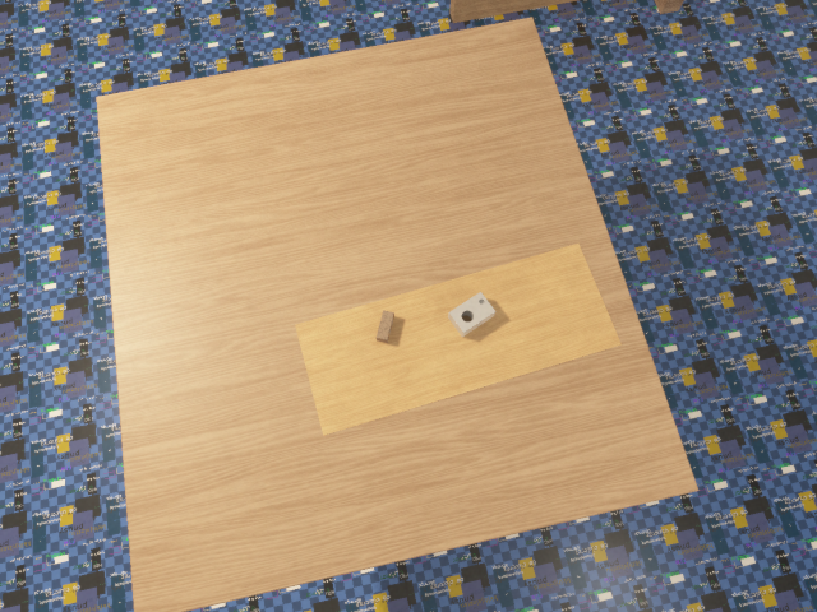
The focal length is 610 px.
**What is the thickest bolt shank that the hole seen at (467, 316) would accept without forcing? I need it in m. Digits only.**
0.021

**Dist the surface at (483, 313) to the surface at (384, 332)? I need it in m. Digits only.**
0.178

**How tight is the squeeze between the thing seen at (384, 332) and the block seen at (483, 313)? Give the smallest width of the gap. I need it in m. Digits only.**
0.097

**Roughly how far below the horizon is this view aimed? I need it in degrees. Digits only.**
72

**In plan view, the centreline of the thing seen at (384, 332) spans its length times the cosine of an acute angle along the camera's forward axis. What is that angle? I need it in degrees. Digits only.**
14

